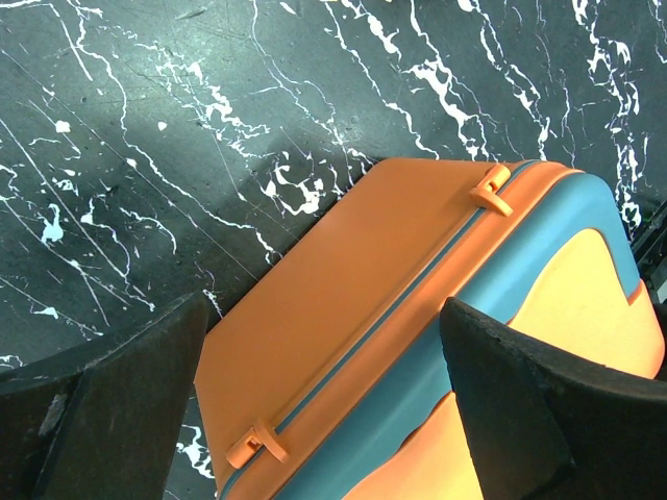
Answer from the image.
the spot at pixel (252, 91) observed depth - 245 mm
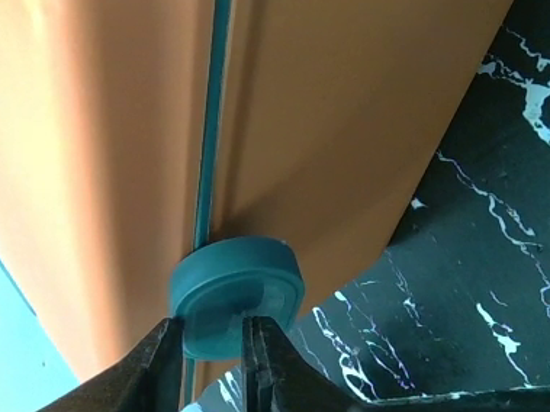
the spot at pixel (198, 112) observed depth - 109 mm
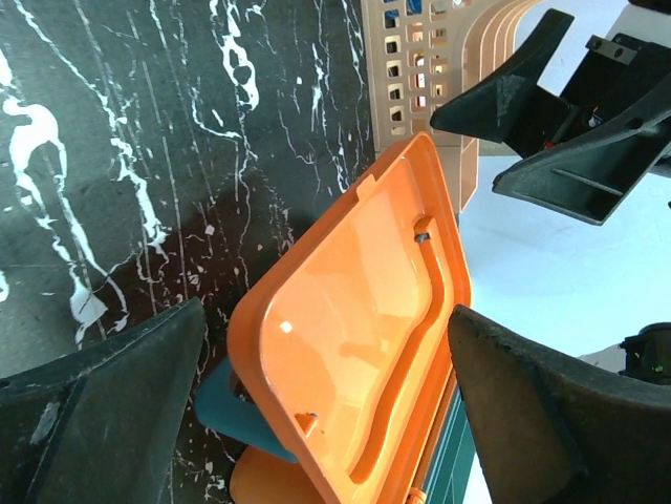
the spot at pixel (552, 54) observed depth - 309 mm
